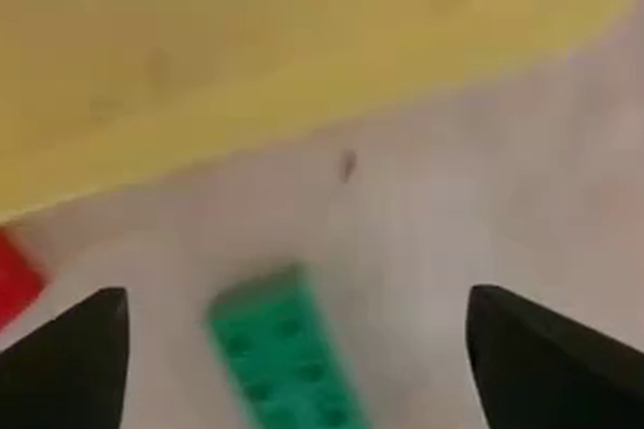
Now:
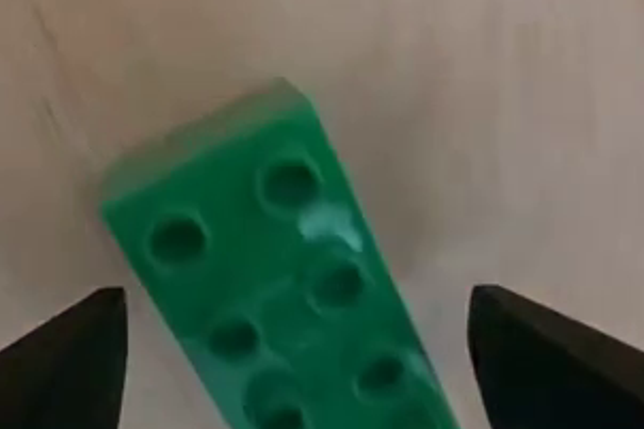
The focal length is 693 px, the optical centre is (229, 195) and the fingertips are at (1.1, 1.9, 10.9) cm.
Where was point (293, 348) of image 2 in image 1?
[287, 400]
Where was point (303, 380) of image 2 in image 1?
[292, 417]
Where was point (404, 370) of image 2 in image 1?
[347, 418]
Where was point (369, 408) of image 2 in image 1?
out of view
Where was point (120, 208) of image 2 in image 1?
[216, 322]
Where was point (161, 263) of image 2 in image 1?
[230, 347]
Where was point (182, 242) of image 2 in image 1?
[241, 346]
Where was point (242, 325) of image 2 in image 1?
[262, 387]
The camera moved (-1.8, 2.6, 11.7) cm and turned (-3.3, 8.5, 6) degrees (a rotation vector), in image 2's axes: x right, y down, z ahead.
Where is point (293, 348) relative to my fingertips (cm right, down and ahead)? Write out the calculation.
Match in image 1: (287, 400)
Lens distortion: small
With the camera's turn undone = (287, 400) rotated by (3.3, -8.5, -6) degrees = (203, 355)
Parallax in x = 203 - 293 = -90 px
Pixels from centre = 203 - 229 = -26 px
Depth = (focal length · move right - pixels from centre · move ahead) / parallax = (693 · (-1.8) - (-26) · 11.7) / (-90) = (-1247.4 - (-304.2)) / (-90) = -943.2 / (-90) = 10.5 cm
Right of the camera = (x - centre x) · depth / focal length = (293 - 229) · 10.5 / 693 = 1.0 cm
Down from the camera = (y - centre y) · depth / focal length = (348 - 195) · 10.5 / 693 = 2.3 cm
From the fingertips = (right, down, depth) - fingertips = (1.0, 2.3, 10.5) - (1.1, 1.9, 10.9) = (-0.1, 0.4, -0.4) cm
Would the fingertips close on that exact spot? yes
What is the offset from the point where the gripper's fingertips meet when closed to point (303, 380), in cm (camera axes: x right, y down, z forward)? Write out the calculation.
Match in image 1: (292, 417)
Lens distortion: small
With the camera's turn undone = (292, 417) rotated by (3.3, -8.5, -6) degrees = (209, 371)
Parallax in x = 209 - 303 = -94 px
Pixels from centre = 209 - 229 = -20 px
Depth = (focal length · move right - pixels from centre · move ahead) / parallax = (693 · (-1.8) - (-20) · 11.7) / (-94) = (-1247.4 - (-234)) / (-94) = -1013.4 / (-94) = 10.8 cm
Right of the camera = (x - centre x) · depth / focal length = (303 - 229) · 10.8 / 693 = 1.2 cm
Down from the camera = (y - centre y) · depth / focal length = (380 - 195) · 10.8 / 693 = 2.9 cm
From the fingertips = (right, down, depth) - fingertips = (1.2, 2.9, 10.8) - (1.1, 1.9, 10.9) = (0.1, 1.0, -0.1) cm
Would the fingertips close on that exact spot? yes
